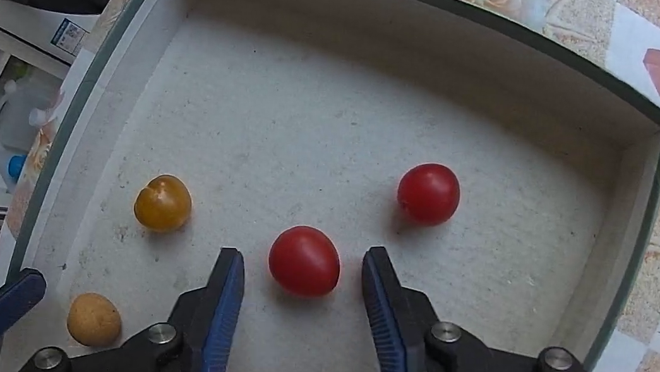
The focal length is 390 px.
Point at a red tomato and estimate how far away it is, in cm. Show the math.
Location: (302, 256)
Opposite edges: (268, 261), (339, 261)
Size in the image = 339 - 268 = 71 px
Physical size ≈ 2.2 cm
Distance = focal length × physical size / size in the image = 390 × 2.2 / 71 = 12.1 cm
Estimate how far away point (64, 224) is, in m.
0.165
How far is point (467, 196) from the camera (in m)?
0.124
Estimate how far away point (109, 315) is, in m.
0.142
